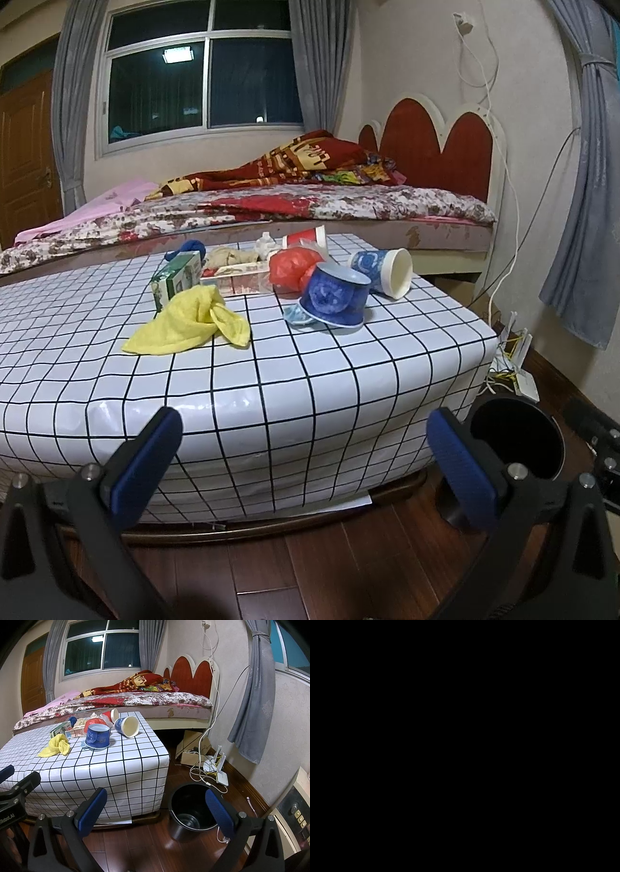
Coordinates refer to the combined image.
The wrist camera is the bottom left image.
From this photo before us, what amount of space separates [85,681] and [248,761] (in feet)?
8.526

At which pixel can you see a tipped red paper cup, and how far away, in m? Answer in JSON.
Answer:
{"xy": [111, 715], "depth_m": 0.494}

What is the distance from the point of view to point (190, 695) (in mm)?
923

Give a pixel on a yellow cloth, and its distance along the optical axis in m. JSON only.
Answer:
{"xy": [56, 746], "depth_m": 0.300}

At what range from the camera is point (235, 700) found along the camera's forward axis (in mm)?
757

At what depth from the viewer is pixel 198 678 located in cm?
106.1

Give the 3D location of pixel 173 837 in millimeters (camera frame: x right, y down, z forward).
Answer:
(86, 418, 481)

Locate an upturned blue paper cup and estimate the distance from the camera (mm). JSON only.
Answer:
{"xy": [98, 736], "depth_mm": 306}

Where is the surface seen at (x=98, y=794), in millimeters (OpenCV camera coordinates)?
(-49, 35, 88)

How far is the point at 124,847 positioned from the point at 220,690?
1.367 metres

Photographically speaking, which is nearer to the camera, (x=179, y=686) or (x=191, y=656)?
(x=191, y=656)

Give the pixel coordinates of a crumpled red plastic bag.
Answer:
(95,721)

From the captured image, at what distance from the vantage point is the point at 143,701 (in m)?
0.795

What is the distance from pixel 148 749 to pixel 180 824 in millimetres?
271

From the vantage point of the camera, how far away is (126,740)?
38.5cm

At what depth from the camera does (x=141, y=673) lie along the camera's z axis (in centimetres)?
158.6

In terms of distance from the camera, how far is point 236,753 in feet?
2.798

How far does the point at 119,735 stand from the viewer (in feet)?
1.367

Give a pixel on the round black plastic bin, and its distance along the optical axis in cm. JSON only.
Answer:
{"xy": [190, 811], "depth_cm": 58.7}

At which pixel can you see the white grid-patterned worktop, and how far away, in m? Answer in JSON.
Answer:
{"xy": [120, 767], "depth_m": 0.289}

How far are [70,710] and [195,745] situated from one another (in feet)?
3.777

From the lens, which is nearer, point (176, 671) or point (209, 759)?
point (209, 759)

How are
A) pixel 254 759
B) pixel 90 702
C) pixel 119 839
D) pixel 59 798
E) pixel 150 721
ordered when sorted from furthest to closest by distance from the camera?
1. pixel 150 721
2. pixel 90 702
3. pixel 254 759
4. pixel 119 839
5. pixel 59 798
